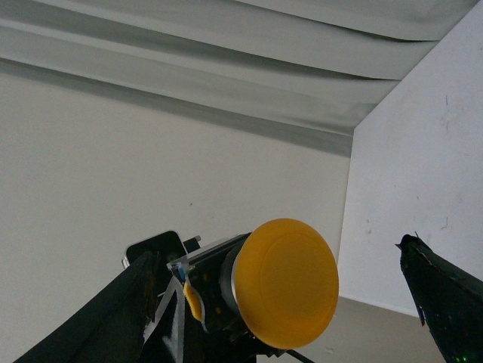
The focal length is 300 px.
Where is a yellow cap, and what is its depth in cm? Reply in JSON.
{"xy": [285, 270], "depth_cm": 8.4}
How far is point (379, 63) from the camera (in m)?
0.600
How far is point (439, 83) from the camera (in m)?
0.518
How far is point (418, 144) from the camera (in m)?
0.547
